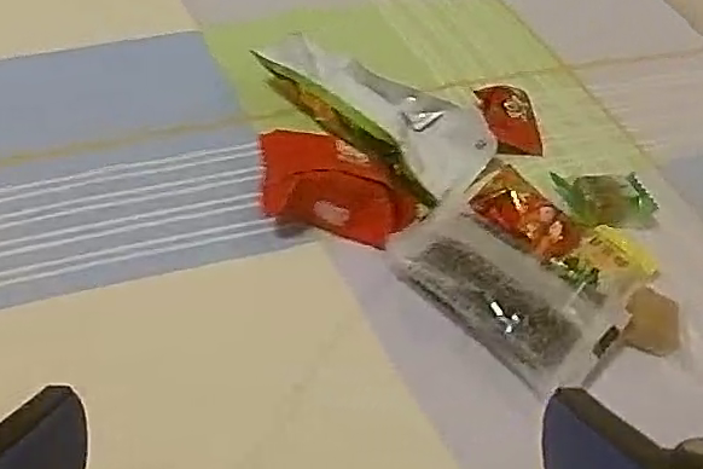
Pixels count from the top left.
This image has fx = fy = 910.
Cutting the photo along a vertical line between the red pillow packet @ (317, 178) and the red wrapper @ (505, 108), which half, right or left, would the red wrapper end up in? -> right
If this photo were printed on clear film and viewed from the front, would the red pillow packet @ (317, 178) be on the right or left of the red wrapper? -> left
